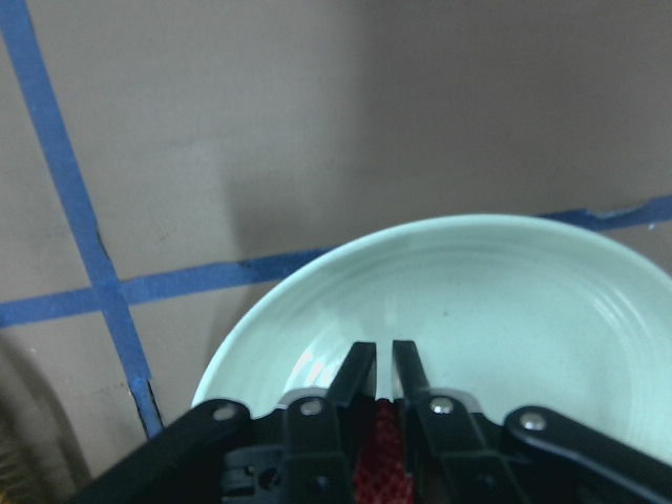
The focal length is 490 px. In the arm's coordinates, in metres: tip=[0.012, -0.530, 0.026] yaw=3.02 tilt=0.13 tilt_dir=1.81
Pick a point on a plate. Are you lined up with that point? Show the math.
Plate: pixel (523, 310)
Going straight down, the gripper lands at: (379, 369)
Offset right in the picture ≈ 0.054 m
Offset up in the picture ≈ 0.010 m
Picture right, in the arm's axes = (cos(yaw), sin(yaw)) = (cos(3.02), sin(3.02)) = (-0.993, 0.121)
Picture up, in the arm's axes = (-sin(yaw), cos(yaw)) = (-0.121, -0.993)
Move = offset right × picture right + offset up × picture up = 0.054 × (-0.993, 0.121) + 0.010 × (-0.121, -0.993) = (-0.055, -0.003) m
Goal = tip + move = (0.012, -0.530) + (-0.055, -0.003) = (-0.043, -0.533) m
Length of the move = √((-0.055)² + (-0.003)²) = 0.055 m
Lined up (within 0.02 m)? 0.055 ≥ 0.02, so no
